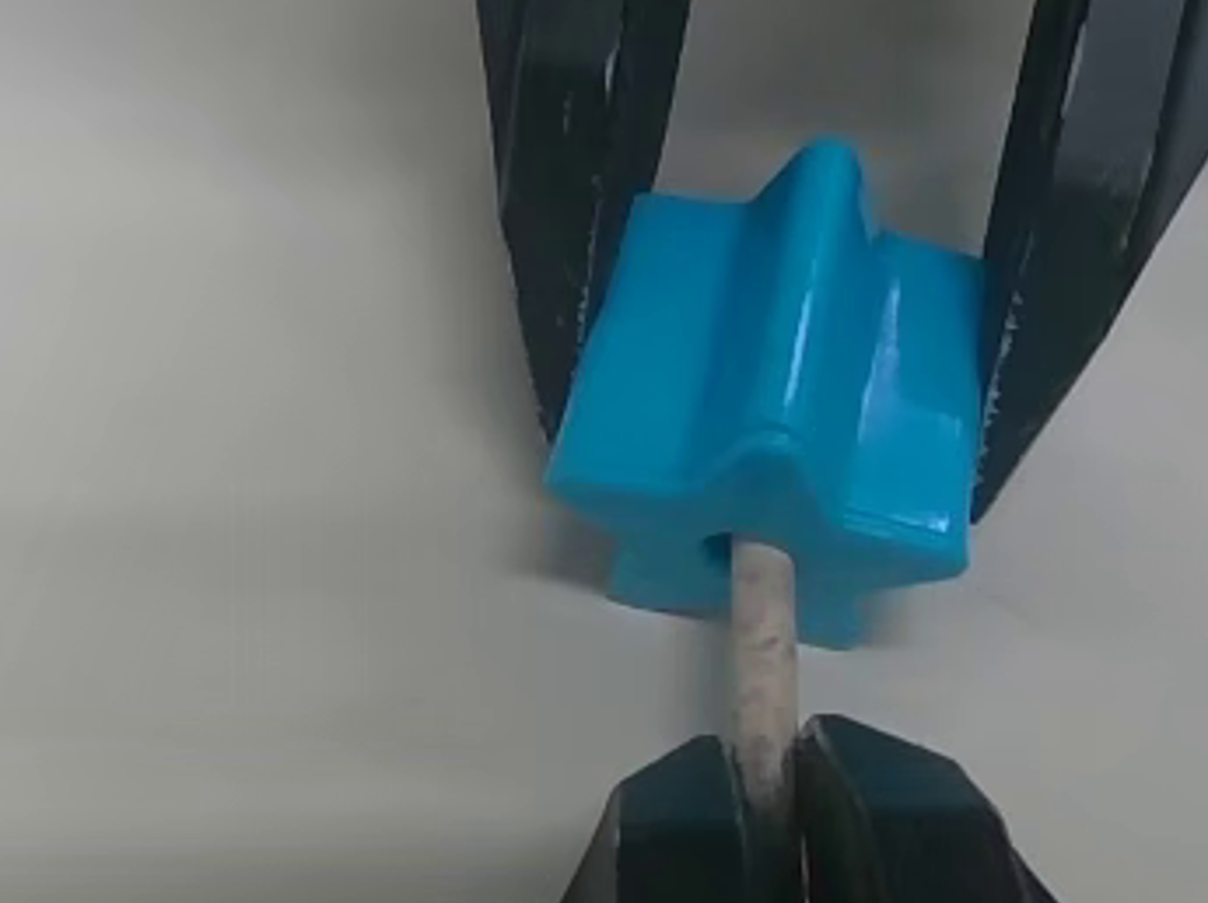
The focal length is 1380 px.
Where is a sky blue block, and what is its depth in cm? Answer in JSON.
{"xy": [775, 386], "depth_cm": 10.1}
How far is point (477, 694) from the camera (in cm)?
11.8
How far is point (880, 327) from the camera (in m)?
0.111
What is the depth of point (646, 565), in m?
0.117
